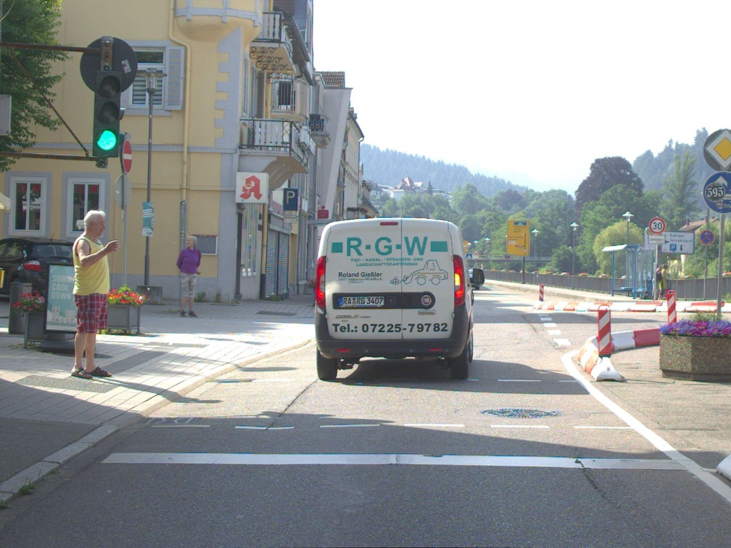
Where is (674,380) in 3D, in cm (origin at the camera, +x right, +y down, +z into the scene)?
(364, 124, 1838)

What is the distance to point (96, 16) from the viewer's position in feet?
138

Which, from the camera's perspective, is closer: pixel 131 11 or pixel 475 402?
pixel 475 402

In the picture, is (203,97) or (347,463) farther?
(203,97)

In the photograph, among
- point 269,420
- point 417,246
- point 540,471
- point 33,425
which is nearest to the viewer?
point 540,471

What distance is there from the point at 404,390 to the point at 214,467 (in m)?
5.98

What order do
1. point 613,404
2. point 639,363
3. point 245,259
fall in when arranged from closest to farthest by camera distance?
point 613,404 < point 639,363 < point 245,259

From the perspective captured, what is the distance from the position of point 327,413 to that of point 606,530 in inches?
238

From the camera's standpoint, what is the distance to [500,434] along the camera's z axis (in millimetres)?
12551

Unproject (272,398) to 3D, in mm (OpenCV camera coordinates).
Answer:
(-923, 1238, 15625)

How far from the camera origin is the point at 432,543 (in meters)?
8.04

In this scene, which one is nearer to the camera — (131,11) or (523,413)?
(523,413)

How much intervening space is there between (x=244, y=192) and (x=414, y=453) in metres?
30.6

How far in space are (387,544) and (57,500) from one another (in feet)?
7.64

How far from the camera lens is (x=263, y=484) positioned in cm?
984

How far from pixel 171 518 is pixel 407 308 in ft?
28.8

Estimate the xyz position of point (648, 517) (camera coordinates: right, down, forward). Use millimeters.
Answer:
(1606, 1373, 8867)

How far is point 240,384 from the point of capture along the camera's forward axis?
17.5 meters

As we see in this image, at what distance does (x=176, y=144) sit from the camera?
41628 millimetres

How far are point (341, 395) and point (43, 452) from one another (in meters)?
5.37

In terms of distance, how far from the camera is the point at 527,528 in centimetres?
850

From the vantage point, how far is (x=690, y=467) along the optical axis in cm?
1082

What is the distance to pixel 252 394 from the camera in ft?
53.0
